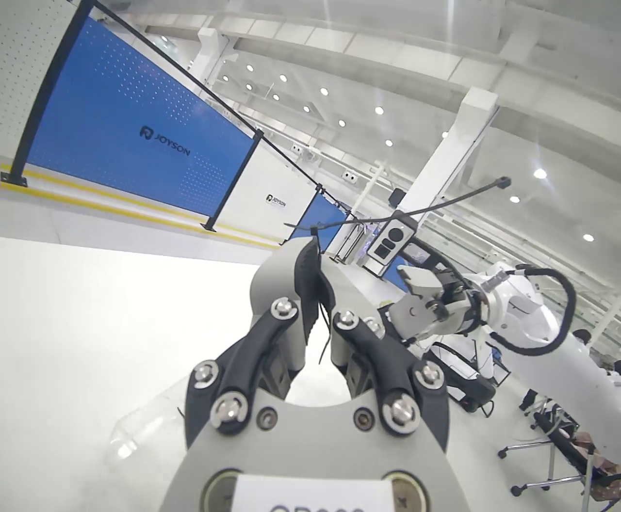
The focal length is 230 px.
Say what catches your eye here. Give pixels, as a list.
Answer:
- thin black plastic zip tie (417, 210)

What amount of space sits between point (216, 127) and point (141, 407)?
7.648ft

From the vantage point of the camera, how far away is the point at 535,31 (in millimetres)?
2543

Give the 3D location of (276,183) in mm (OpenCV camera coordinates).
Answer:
(-496, -939, 2954)

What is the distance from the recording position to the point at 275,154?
105.86 inches

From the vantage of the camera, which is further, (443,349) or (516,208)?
(516,208)

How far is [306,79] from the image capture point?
5208mm

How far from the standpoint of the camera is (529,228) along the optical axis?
4.642m

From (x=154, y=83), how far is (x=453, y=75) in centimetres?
425.7

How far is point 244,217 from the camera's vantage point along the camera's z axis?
9.645ft

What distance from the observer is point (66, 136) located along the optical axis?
1345 mm

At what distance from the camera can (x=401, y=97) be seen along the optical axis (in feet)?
14.618

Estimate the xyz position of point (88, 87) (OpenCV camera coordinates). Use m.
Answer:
(-1.391, -1.031, 1.279)

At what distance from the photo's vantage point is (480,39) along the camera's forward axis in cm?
314.5

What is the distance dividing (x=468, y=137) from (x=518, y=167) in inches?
51.51

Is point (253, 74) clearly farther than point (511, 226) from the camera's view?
Yes

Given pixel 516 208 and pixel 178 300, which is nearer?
pixel 178 300

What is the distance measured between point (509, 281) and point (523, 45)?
467.4 centimetres
